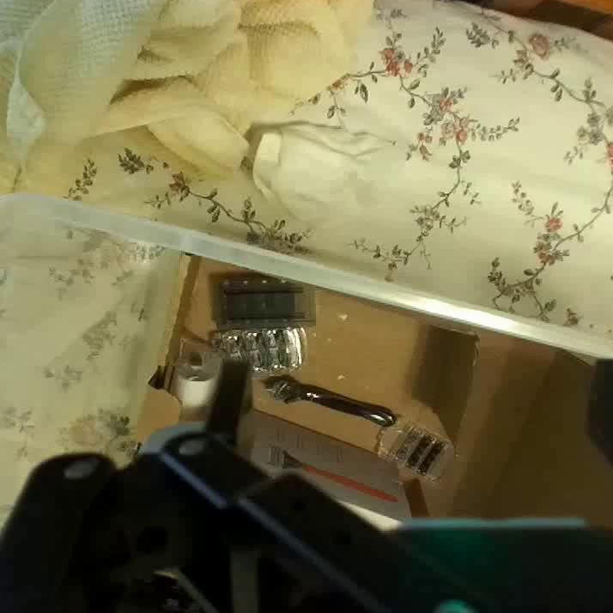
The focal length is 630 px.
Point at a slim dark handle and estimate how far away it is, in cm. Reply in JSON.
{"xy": [376, 414], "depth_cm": 61.2}
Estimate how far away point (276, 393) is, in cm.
60.3
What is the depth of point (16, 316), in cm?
35.9
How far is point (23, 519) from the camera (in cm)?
9.6
